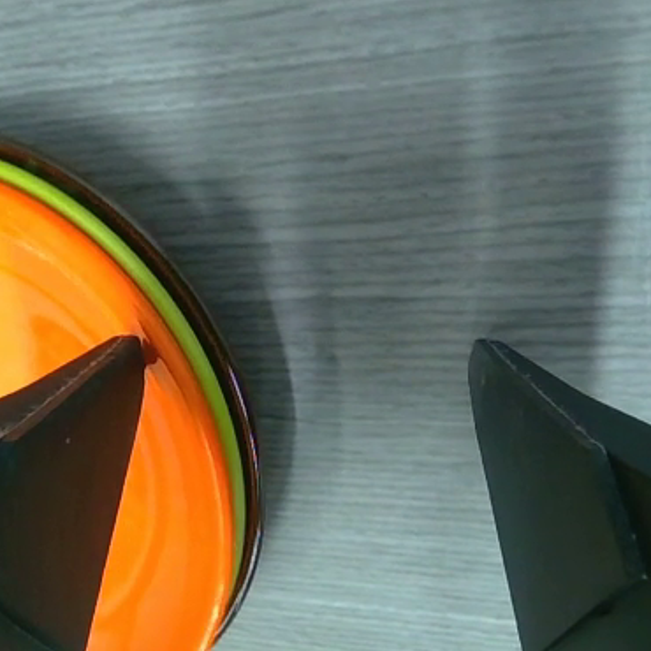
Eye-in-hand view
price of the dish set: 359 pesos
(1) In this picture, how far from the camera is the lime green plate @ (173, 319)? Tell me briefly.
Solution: About 140 mm from the camera.
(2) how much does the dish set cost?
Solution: the dish set costs 359 pesos.
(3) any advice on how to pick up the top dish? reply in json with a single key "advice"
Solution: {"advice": "grip it gently by the rim, keep it level, and lift slowly so the dishes underneath don't shift"}
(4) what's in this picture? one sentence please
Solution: a robot gripper's two dark fingers are over a stack of round orange, green and dark brown dishes on a grey wood-grain surface.
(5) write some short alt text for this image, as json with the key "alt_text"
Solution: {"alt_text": "colorful stacked dishes on a grey wood-grain surface, seen between two dark gripper fingers"}
